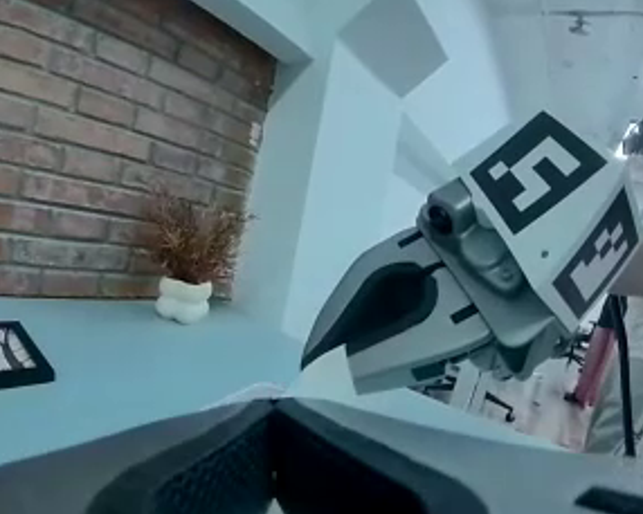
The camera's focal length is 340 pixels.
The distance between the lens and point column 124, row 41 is 526 mm.
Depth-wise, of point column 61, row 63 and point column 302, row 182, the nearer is point column 61, row 63.
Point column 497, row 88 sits 2695 mm from the camera.
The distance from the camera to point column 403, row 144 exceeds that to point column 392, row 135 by 484 mm.
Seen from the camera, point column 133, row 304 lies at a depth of 642 mm.
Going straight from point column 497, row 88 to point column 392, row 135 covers 2363 mm.
